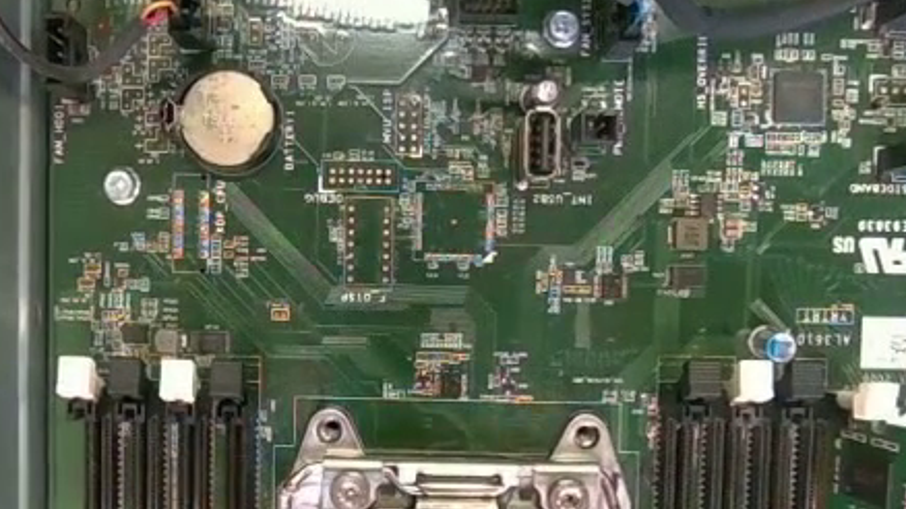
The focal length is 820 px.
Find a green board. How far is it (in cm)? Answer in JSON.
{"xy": [387, 272], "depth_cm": 17.8}
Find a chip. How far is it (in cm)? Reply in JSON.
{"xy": [797, 90], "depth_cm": 17.6}
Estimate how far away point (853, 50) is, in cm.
17.6
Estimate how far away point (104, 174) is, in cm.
17.8
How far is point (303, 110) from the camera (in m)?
0.177
